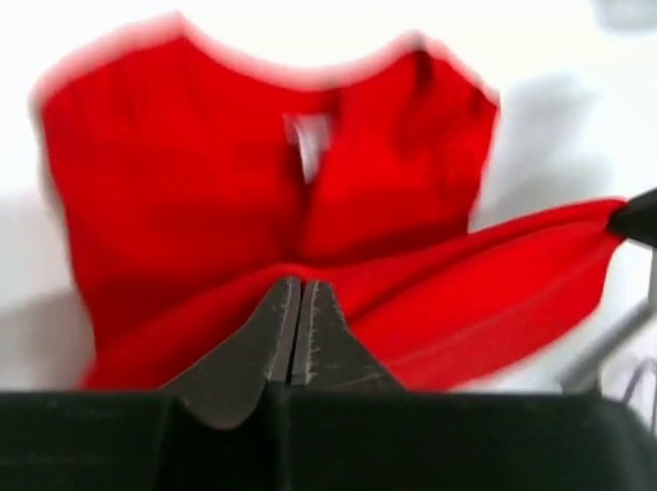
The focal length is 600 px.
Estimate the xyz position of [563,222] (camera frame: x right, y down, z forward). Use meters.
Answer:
(0.130, -0.013, 0.329)

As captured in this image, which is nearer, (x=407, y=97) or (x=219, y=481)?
(x=219, y=481)

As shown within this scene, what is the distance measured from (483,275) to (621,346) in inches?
18.74

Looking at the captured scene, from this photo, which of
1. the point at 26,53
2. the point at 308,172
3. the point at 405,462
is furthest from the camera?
the point at 308,172

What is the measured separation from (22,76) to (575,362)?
1.906ft

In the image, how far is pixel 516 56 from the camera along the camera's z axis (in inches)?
16.68

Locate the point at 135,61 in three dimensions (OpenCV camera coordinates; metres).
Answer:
(-0.078, -0.074, 0.236)

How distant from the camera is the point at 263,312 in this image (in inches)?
4.66

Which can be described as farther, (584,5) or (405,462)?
(584,5)

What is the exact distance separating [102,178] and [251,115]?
7.7 centimetres

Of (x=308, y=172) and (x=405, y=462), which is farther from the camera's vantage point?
(x=308, y=172)

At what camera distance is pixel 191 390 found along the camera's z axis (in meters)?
0.08

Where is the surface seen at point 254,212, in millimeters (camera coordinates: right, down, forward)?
(-36, -16, 290)

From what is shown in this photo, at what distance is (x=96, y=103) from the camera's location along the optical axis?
22.9 cm

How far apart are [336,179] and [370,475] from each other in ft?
0.94

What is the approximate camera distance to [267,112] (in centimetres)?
28.6

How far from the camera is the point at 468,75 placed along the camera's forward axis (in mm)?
380

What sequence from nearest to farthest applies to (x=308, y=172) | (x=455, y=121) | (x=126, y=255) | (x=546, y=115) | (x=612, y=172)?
1. (x=126, y=255)
2. (x=308, y=172)
3. (x=455, y=121)
4. (x=546, y=115)
5. (x=612, y=172)

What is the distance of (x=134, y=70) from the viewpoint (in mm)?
237

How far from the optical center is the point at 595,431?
3.3cm

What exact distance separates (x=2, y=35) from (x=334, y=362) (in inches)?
7.22

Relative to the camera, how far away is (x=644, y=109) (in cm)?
60.3

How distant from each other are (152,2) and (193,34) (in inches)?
0.85
